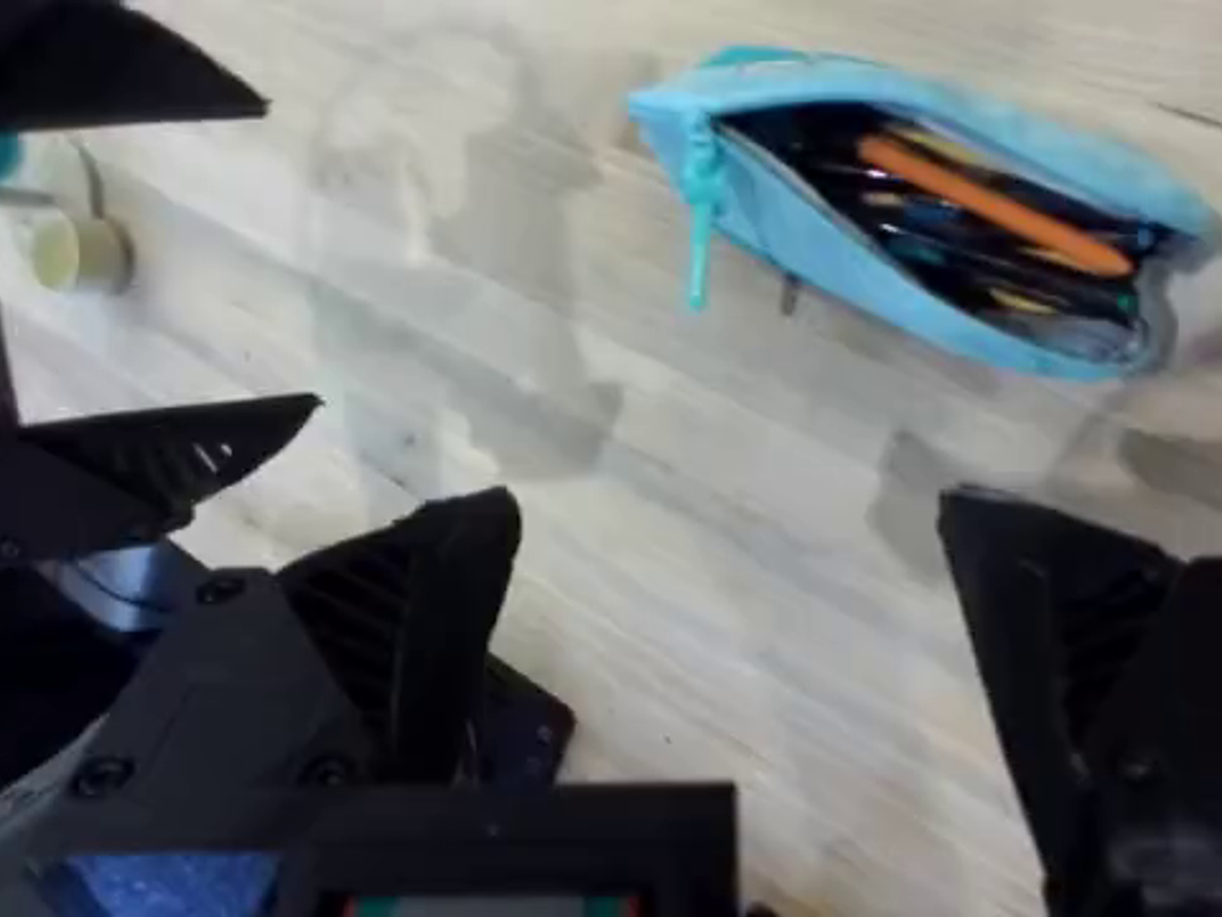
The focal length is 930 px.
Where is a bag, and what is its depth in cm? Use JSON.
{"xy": [915, 286], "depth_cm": 31.7}
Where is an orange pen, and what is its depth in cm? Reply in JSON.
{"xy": [1027, 220], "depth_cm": 34.5}
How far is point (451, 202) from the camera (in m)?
0.522
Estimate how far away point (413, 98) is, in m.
0.528
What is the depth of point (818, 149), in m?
0.381
